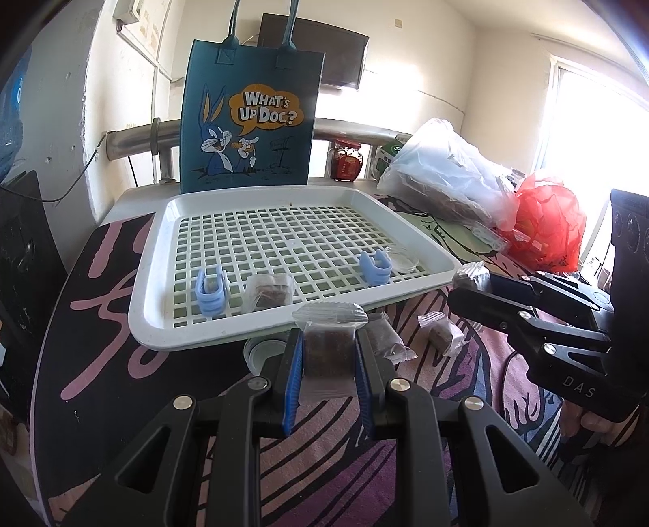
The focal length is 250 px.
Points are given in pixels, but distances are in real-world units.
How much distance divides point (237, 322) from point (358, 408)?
0.317 ft

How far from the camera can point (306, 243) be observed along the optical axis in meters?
0.285

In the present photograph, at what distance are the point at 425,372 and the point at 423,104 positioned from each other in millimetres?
2295

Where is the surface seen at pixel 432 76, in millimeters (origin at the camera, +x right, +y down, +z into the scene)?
(936, -1721, 1538)

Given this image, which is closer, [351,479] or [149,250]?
[351,479]

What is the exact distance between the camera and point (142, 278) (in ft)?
0.517

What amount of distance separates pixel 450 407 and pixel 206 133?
47.9cm

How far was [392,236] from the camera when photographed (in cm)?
33.4

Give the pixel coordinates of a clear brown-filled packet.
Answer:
(327, 350)

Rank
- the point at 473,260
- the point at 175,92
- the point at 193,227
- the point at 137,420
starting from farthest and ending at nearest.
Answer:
the point at 175,92
the point at 473,260
the point at 193,227
the point at 137,420

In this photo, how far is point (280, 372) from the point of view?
0.085 metres

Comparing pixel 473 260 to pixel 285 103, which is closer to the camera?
pixel 473 260

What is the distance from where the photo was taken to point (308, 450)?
11.9 centimetres

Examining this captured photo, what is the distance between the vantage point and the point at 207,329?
0.443ft

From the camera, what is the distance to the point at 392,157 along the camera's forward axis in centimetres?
55.0

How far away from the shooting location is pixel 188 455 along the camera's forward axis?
0.046 metres

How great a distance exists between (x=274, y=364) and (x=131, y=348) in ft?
0.461

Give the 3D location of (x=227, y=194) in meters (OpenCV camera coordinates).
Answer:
(-0.138, -0.108, 0.319)
